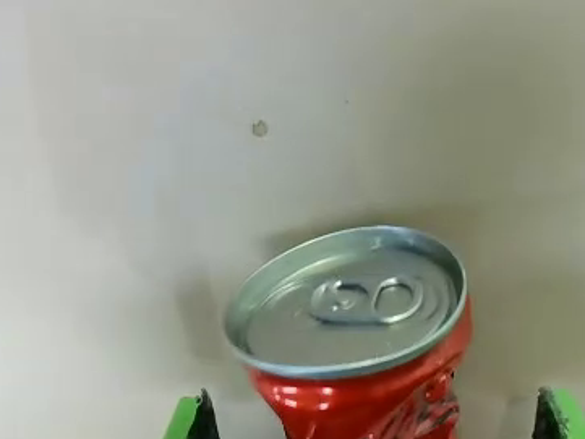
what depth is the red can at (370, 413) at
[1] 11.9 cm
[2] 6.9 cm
[1]
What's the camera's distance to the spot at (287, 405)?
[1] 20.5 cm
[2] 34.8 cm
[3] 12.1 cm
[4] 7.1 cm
[3]
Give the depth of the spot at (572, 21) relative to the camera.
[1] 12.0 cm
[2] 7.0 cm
[1]
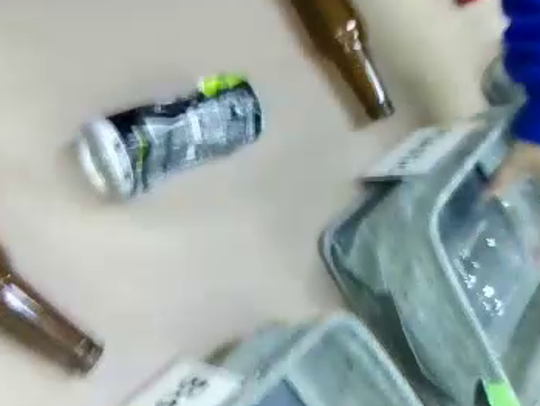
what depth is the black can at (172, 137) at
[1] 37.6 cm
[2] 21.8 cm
[1]
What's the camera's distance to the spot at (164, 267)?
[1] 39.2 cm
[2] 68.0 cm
[1]
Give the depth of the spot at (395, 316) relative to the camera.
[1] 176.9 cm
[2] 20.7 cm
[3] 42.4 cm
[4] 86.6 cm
[3]
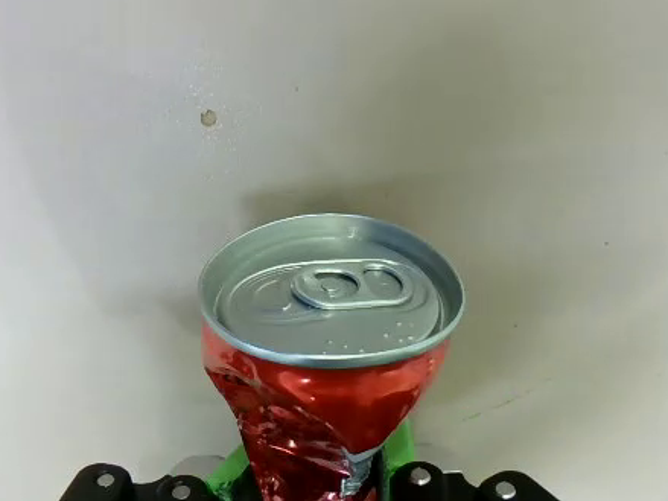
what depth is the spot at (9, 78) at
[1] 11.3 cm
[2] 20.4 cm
[1]
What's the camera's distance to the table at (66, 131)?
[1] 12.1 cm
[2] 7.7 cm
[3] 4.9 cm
[1]
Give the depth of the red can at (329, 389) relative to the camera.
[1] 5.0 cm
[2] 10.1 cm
[2]
